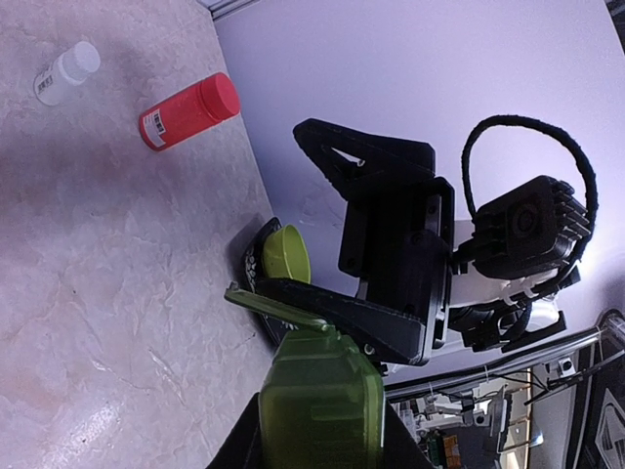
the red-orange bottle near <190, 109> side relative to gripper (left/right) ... Left.
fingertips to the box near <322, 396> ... 4 centimeters.
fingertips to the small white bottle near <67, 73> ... 28 centimeters.
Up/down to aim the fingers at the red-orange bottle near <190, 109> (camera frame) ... Up.
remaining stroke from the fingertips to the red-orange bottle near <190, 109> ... 28 centimeters.
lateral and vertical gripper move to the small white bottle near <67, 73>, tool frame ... Left: 19 centimeters, then up: 11 centimeters.
